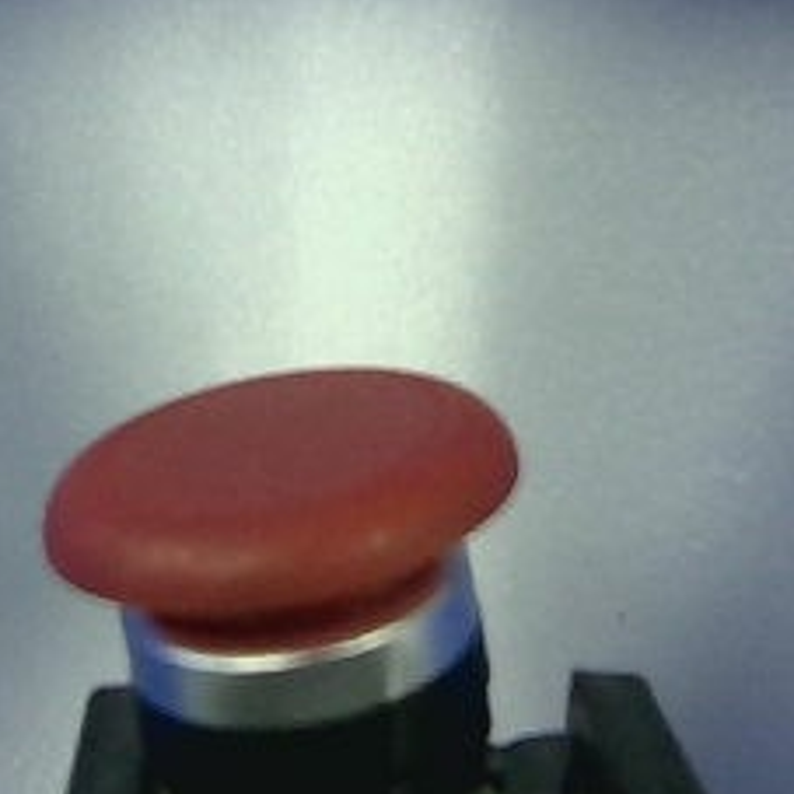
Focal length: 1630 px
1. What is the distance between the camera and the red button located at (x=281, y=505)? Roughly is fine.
approximately 5 in
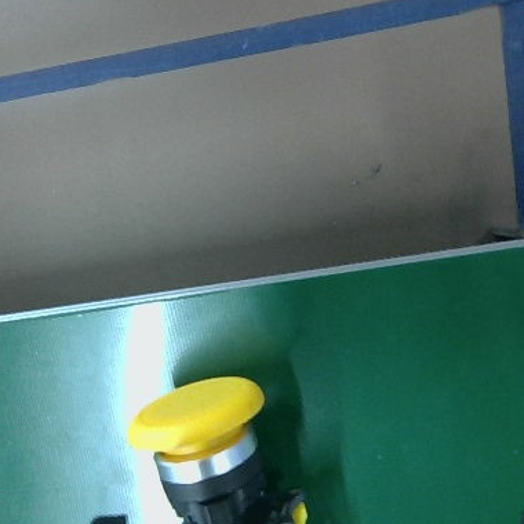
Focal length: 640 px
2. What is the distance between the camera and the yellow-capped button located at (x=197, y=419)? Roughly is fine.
approximately 7 in
